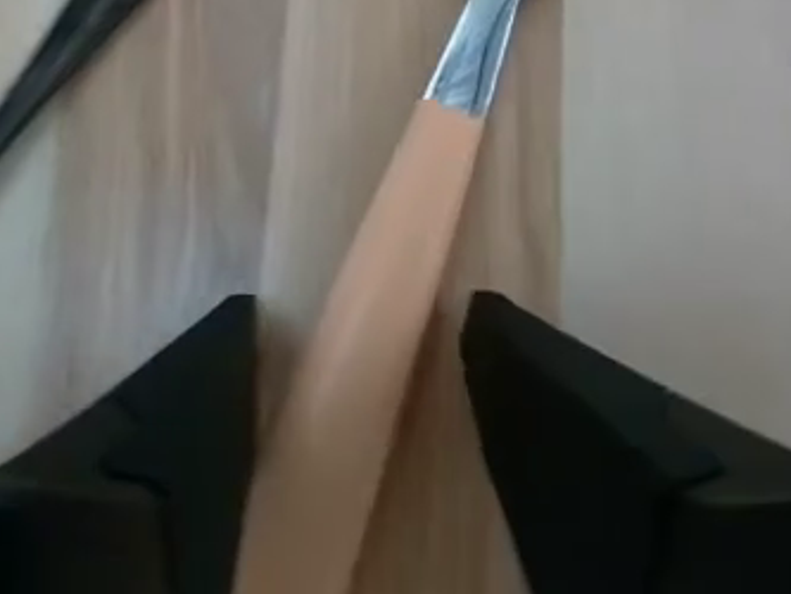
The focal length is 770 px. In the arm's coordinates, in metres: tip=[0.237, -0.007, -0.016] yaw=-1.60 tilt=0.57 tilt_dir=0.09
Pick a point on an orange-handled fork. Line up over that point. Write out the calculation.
Orange-handled fork: at (393, 238)
Spot straight below the gripper: (364, 331)
Error right in the picture ≈ 0.004 m
Error up in the picture ≈ 0.011 m
Picture right, in the arm's axes = (cos(yaw), sin(yaw)) = (cos(-1.60), sin(-1.60)) = (-0.029, -1.000)
Picture up, in the arm's axes = (-sin(yaw), cos(yaw)) = (1.000, -0.029)
Move = error right × picture right + error up × picture up = 0.004 × (-0.029, -1.000) + 0.011 × (1.000, -0.029) = (0.011, -0.004) m
Goal = tip + move = (0.237, -0.007) + (0.011, -0.004) = (0.248, -0.011) m
Length of the move = √(0.011² + (-0.004)²) = 0.012 m
Lined up already (within 0.02 m)? 0.012 < 0.02, so yes
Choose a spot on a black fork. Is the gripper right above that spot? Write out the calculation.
Black fork: at (22, 119)
Spot straight below the gripper: (364, 331)
Error right in the picture ≈ -0.048 m
Error up in the picture ≈ 0.030 m
Picture right, in the arm's axes = (cos(yaw), sin(yaw)) = (cos(-1.60), sin(-1.60)) = (-0.029, -1.000)
Picture up, in the arm's axes = (-sin(yaw), cos(yaw)) = (1.000, -0.029)
Move = error right × picture right + error up × picture up = -0.048 × (-0.029, -1.000) + 0.030 × (1.000, -0.029) = (0.031, 0.047) m
Goal = tip + move = (0.237, -0.007) + (0.031, 0.047) = (0.268, 0.040) m
Length of the move = √(0.031² + 0.047²) = 0.056 m
Lined up (within 0.02 m)? 0.056 ≥ 0.02, so no
